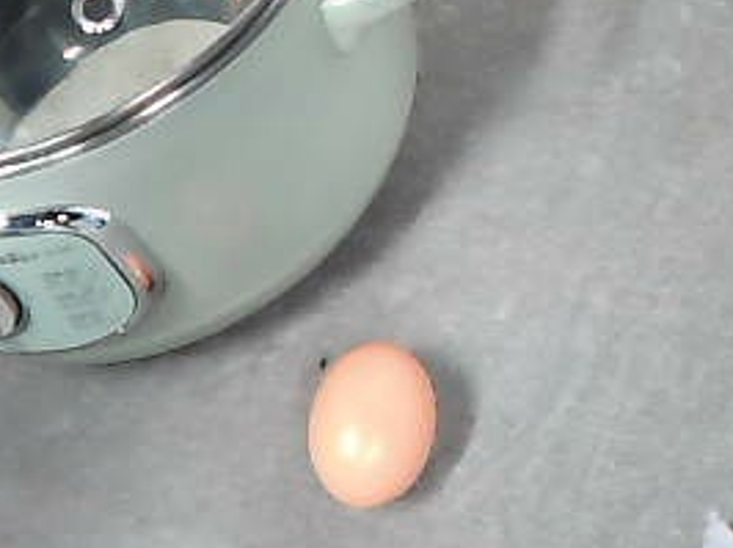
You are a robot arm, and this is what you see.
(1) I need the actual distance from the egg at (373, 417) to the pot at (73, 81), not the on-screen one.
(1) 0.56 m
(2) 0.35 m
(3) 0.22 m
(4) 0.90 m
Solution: 3
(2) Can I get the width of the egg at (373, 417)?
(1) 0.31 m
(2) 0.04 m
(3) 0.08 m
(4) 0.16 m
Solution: 2
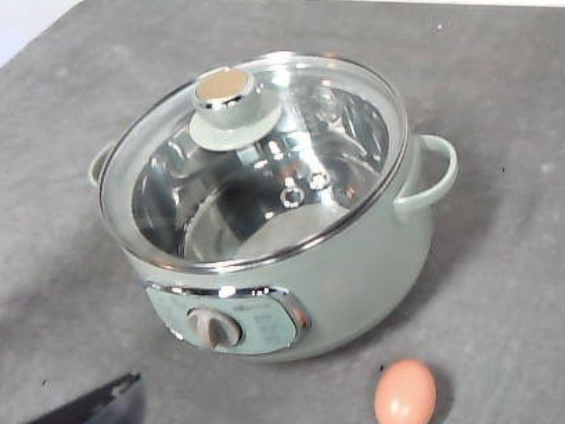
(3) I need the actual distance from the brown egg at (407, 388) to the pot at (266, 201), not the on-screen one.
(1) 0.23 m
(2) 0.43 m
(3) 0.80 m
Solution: 1
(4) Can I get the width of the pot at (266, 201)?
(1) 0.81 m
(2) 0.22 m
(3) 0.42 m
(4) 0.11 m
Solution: 2
